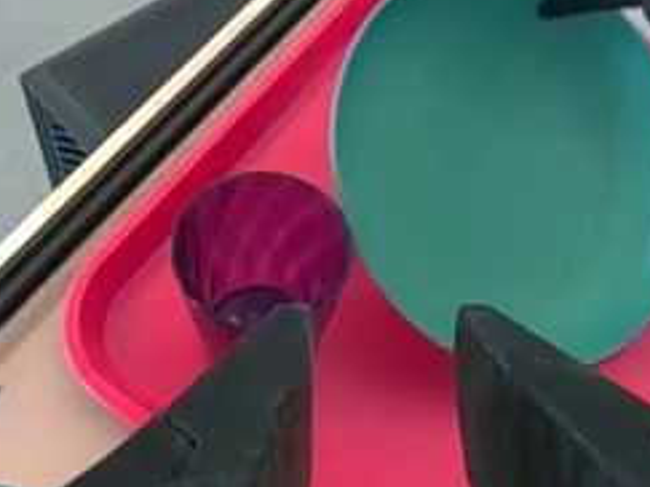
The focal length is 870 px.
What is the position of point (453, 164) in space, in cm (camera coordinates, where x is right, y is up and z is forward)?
(8.2, 5.1, 55.6)

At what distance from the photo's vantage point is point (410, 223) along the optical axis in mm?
528

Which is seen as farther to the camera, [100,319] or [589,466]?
[100,319]

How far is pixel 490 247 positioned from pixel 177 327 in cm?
20.3

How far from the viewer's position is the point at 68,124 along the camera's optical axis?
3.587ft

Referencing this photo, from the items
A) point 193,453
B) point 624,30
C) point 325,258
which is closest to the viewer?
point 193,453

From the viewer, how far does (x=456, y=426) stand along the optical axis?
1.725 ft

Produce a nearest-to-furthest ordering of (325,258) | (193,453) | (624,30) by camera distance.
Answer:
(193,453), (325,258), (624,30)

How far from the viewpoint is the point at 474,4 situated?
0.553 metres

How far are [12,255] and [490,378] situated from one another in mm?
511

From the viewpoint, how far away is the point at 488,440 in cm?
9.3

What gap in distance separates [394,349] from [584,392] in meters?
0.473

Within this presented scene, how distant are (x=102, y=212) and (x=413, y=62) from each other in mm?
229

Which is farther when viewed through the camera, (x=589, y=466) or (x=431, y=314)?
(x=431, y=314)

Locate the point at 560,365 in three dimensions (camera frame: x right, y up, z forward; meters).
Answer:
(0.023, -0.012, 0.088)

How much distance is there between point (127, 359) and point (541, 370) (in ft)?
1.552

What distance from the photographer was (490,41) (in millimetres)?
563

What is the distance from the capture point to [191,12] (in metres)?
1.197

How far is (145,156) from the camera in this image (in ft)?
1.993

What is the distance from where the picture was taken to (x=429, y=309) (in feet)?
1.676

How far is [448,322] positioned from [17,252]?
0.276m

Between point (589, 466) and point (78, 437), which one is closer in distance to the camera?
point (589, 466)

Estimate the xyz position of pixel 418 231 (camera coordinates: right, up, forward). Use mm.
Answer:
(57, 8, 530)
